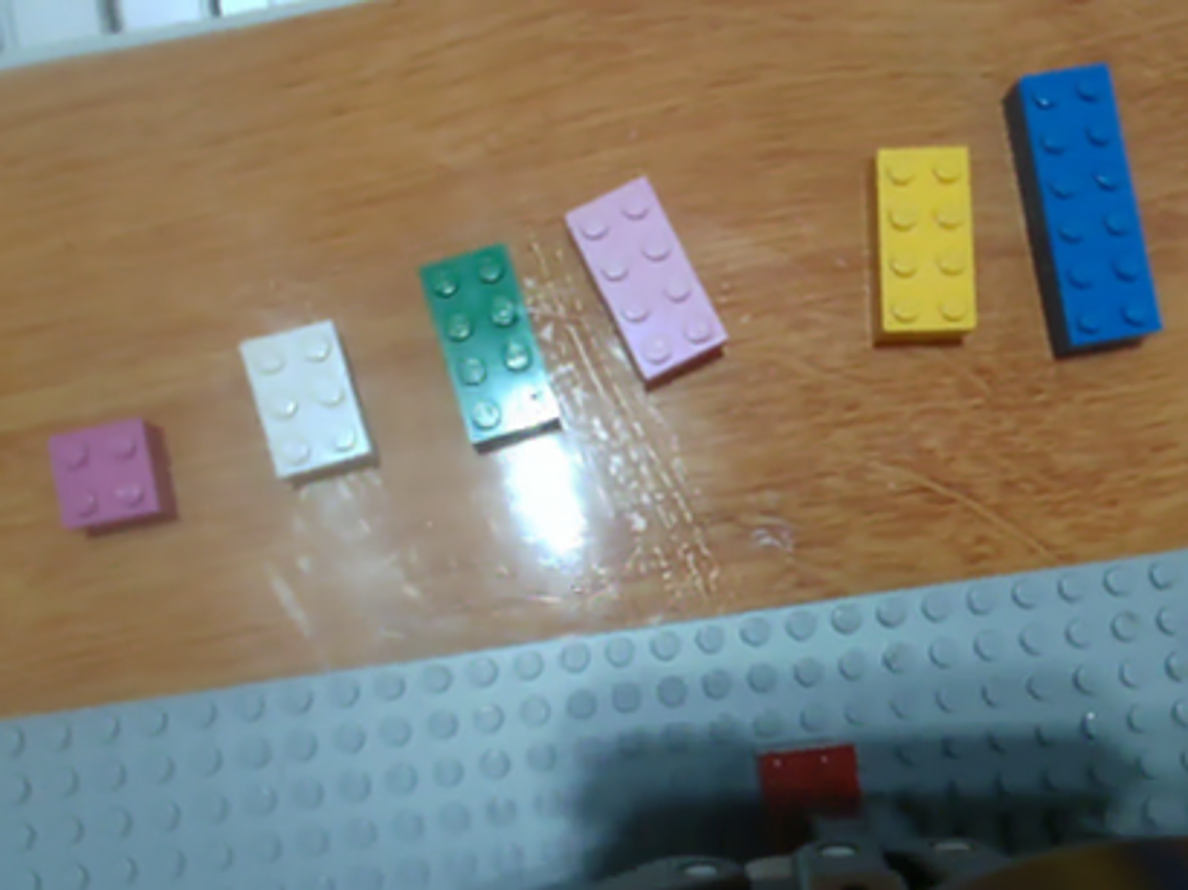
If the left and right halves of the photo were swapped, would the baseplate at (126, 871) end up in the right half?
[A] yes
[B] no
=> A
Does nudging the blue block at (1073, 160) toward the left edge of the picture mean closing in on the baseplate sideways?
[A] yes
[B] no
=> A
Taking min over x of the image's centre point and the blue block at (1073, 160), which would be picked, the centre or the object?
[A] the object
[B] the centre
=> B
